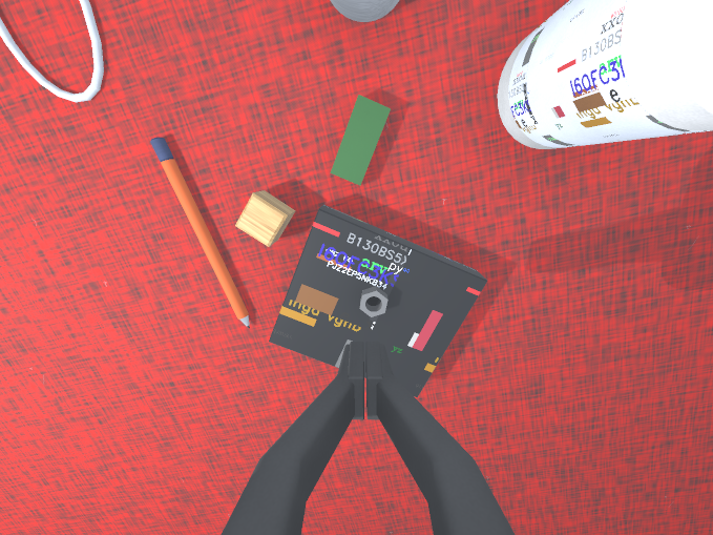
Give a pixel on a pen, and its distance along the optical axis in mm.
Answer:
(200, 227), 198 mm

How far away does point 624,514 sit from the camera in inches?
10.86

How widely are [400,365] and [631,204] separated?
18.2 cm

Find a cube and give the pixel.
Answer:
(265, 218)

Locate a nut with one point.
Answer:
[370, 308]

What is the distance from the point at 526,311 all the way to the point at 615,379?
9.7 cm

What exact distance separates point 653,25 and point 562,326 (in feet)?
0.62

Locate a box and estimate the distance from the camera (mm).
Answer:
[394, 269], 187 mm

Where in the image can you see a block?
[360,140]

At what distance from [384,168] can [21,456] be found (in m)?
0.42

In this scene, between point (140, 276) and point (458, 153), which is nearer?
point (458, 153)

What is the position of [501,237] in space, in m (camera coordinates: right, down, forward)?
(0.097, -0.020, 0.201)

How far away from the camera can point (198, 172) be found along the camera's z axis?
0.639 ft

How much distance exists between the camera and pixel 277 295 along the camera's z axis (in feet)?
0.72

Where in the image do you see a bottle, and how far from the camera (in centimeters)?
(624,66), 9.2 centimeters

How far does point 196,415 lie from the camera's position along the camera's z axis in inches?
10.13

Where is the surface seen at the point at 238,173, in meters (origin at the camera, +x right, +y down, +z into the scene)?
(-0.076, -0.060, 0.194)

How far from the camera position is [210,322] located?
0.750 feet

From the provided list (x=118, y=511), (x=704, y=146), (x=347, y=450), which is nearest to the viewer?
(x=704, y=146)

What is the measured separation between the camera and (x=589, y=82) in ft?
0.35

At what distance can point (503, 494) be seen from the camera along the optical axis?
273 millimetres

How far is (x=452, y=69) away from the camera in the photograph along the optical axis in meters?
0.17

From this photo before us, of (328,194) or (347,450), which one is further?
(347,450)
